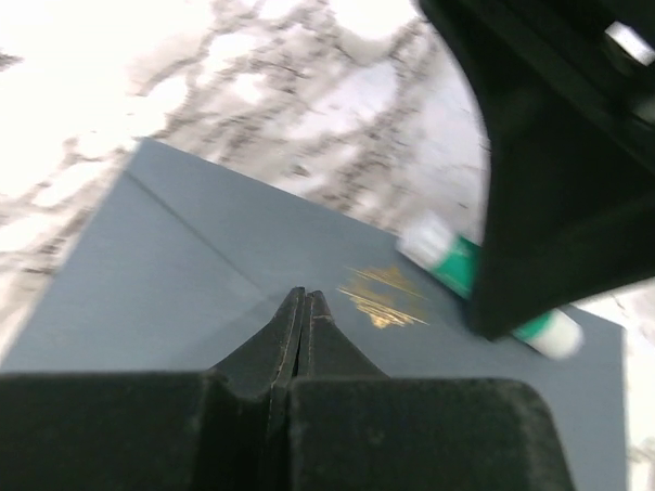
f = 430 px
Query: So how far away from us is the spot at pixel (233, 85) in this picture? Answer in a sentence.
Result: The picture puts the spot at pixel (233, 85) at a depth of 18.7cm.
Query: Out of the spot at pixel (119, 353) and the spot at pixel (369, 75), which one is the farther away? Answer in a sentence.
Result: In this photo, of the spot at pixel (119, 353) and the spot at pixel (369, 75), the more distant one is the spot at pixel (369, 75).
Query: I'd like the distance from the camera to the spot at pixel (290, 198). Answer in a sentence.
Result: In this image, the depth of the spot at pixel (290, 198) is roughly 17.1cm.
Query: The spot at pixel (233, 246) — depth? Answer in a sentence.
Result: From the viewpoint of this photo, the spot at pixel (233, 246) is 15.6cm away.
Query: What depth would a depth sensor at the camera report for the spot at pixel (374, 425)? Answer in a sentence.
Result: Looking through the camera, the spot at pixel (374, 425) is about 3.1cm away.
